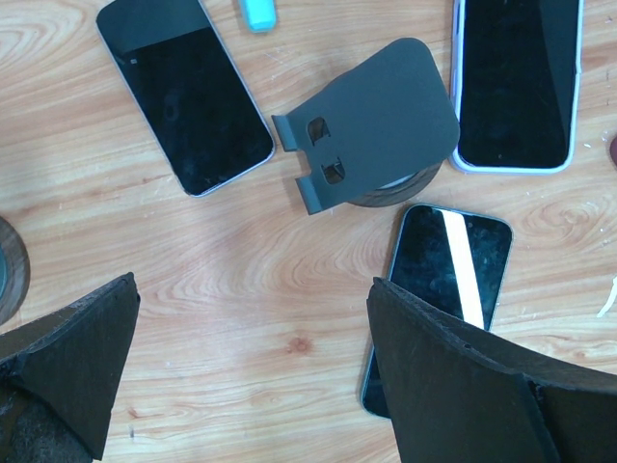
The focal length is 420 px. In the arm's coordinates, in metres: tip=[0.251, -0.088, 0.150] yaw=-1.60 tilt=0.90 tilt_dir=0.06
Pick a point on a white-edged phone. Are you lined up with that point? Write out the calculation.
White-edged phone: pixel (517, 36)
Going straight down, the gripper lands at: (272, 262)
Error right in the image ≈ 0.154 m
Error up in the image ≈ 0.149 m
Image right, in the arm's axes = (cos(yaw), sin(yaw)) = (cos(-1.60), sin(-1.60)) = (-0.029, -1.000)
Image up, in the arm's axes = (-sin(yaw), cos(yaw)) = (1.000, -0.029)
Move = error right * image right + error up * image up = 0.154 * (-0.029, -1.000) + 0.149 * (1.000, -0.029) = (0.145, -0.158) m
New position = tip + move = (0.251, -0.088) + (0.145, -0.158) = (0.396, -0.246) m
Length of the move = sqrt(0.145^2 + (-0.158)^2) = 0.214 m
Lined up (within 0.02 m)? 0.214 >= 0.02, so no
